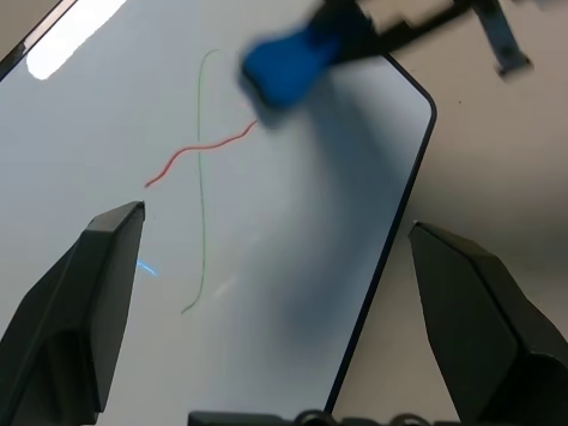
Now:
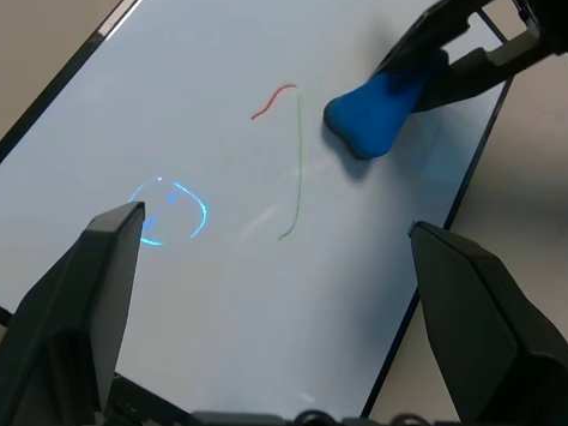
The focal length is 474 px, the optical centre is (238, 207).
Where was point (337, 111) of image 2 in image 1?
moved
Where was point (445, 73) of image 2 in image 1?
moved
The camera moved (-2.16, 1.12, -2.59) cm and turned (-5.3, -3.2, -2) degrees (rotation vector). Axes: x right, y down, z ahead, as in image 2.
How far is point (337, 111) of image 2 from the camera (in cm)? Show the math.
In image 1: it moved, so can't triangulate
Depth ~ 24.6 cm
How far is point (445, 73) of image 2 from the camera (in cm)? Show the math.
In image 1: it moved, so can't triangulate
Depth ~ 25.0 cm
